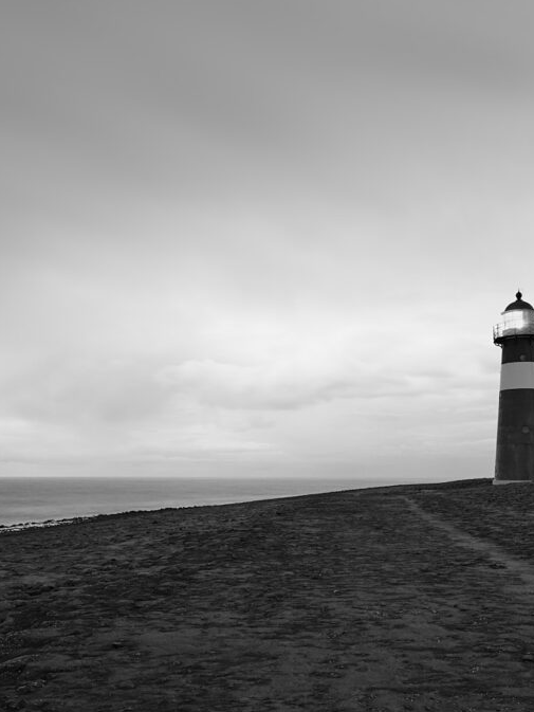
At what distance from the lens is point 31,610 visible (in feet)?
37.2

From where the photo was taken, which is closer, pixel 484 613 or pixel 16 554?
pixel 484 613

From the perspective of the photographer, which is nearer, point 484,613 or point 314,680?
point 314,680

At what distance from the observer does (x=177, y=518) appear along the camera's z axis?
35010 millimetres

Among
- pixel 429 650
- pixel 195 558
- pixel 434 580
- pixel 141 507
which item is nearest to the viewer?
pixel 429 650

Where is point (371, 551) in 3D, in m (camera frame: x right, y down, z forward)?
(2.76, 5.23, 18.02)

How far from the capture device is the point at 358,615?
34.0ft

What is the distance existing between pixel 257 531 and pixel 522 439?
2591 cm

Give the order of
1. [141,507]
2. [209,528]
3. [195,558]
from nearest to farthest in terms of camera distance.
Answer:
[195,558]
[209,528]
[141,507]

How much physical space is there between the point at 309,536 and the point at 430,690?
618 inches

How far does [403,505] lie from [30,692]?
3332 centimetres

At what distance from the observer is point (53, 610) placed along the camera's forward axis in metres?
11.3

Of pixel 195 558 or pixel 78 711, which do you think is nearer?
pixel 78 711

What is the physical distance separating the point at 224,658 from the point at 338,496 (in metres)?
44.9

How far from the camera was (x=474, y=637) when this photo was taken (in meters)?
8.83

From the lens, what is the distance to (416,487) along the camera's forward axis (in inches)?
2531

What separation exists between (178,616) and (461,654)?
14.8 feet

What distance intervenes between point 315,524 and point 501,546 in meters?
10.5

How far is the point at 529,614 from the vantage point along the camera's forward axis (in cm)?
1013

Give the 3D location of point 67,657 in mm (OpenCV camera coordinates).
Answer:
(-2464, 3740, 8371)

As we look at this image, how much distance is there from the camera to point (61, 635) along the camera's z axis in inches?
375

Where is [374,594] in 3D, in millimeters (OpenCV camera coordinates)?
(1891, 4223, 12000)

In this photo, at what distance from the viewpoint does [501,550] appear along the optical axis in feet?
56.4
